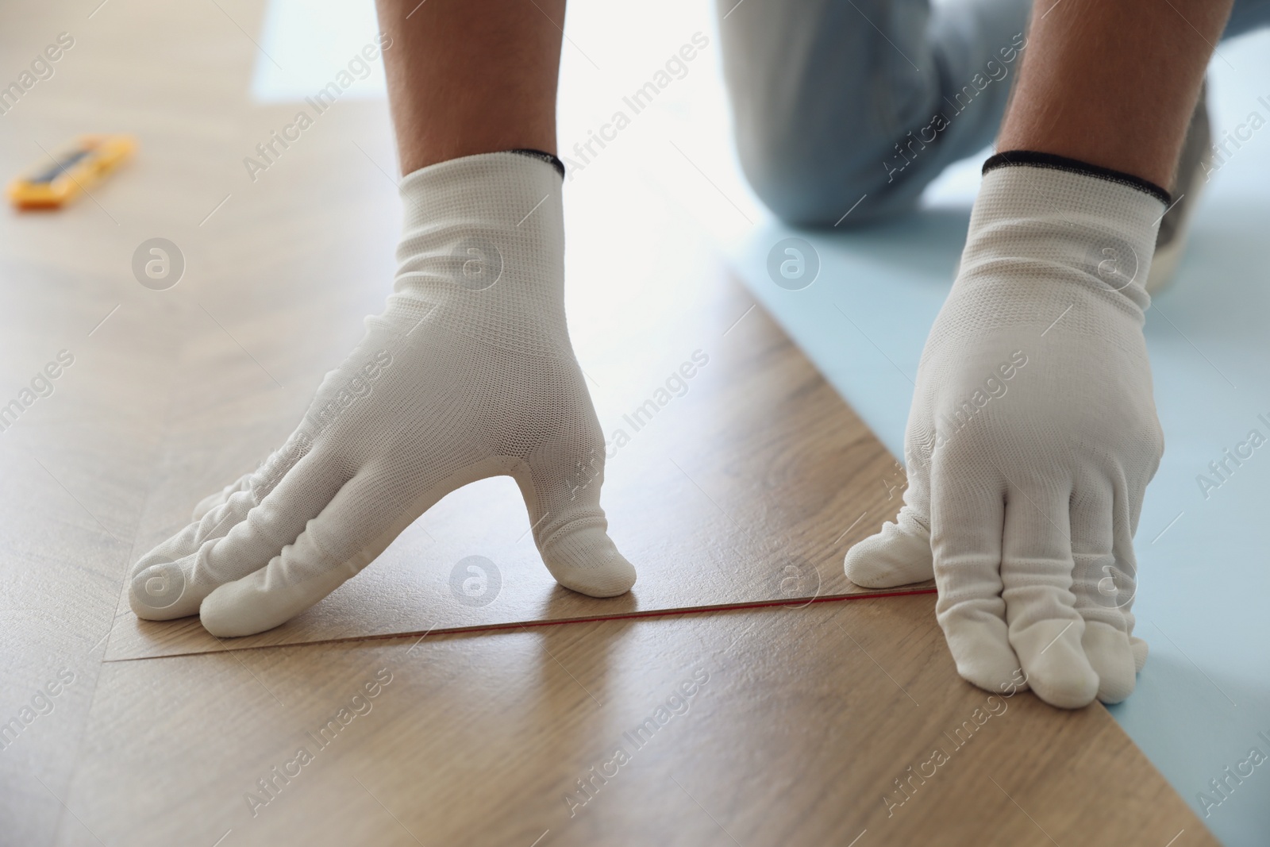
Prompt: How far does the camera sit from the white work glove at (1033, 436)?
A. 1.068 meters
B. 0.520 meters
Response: B

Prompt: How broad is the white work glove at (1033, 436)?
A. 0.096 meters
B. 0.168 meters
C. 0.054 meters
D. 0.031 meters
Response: A

